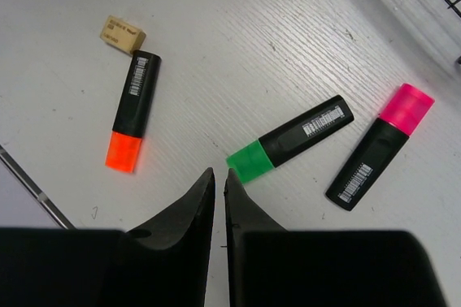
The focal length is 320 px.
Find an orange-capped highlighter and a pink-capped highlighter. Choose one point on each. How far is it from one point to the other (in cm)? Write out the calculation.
Orange-capped highlighter: at (131, 119), depth ≈ 27.0 cm
Pink-capped highlighter: at (407, 107), depth ≈ 23.4 cm
Difference across the image ≈ 21.6 cm
Depth difference = 27.0 - 23.4 = 3.6 cm
Total distance = sqrt(difference across the image^2 + depth difference^2) = sqrt(21.6^2 + 3.6^2) = 21.9 cm
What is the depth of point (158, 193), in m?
0.286
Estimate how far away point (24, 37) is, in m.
0.302
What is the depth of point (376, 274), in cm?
3.1
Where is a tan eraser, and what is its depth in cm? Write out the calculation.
Location: (120, 34)
Edge pixels: (104, 26), (141, 44)
Apparent span = sqrt((141 - 104)^2 + (44 - 26)^2) = 41 px
Actual span ≈ 3.5 cm
Distance from the camera = focal length * actual span / apparent span = 320 * 3.5 / 41 = 27.3 cm
